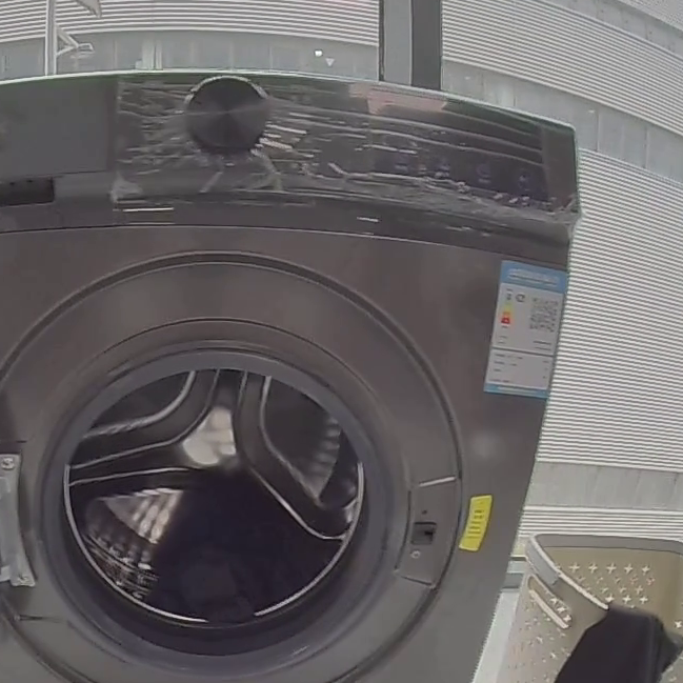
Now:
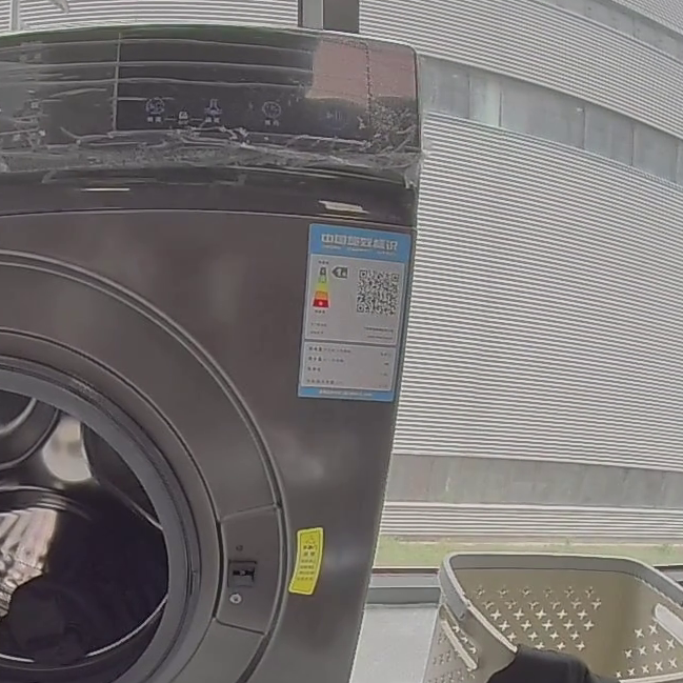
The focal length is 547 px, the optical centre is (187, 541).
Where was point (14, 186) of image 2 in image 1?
[284, 205]
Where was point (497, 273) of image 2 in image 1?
hidden
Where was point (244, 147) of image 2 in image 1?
[464, 198]
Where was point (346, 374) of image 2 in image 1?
[519, 375]
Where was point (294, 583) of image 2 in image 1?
[464, 541]
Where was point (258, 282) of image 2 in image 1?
[463, 302]
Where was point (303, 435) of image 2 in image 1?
[479, 421]
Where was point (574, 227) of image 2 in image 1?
[618, 244]
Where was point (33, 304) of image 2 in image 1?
[286, 303]
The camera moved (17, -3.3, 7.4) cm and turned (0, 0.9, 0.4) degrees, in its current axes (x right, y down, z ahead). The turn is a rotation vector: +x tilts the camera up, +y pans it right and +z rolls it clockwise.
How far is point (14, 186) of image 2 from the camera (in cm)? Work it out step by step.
In image 1: (284, 205)
Lens distortion: too large to triangulate
Depth ≈ 29.1 cm
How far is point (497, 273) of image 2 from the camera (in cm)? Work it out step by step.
In image 1: hidden, so can't triangulate
Depth ≈ 102.7 cm
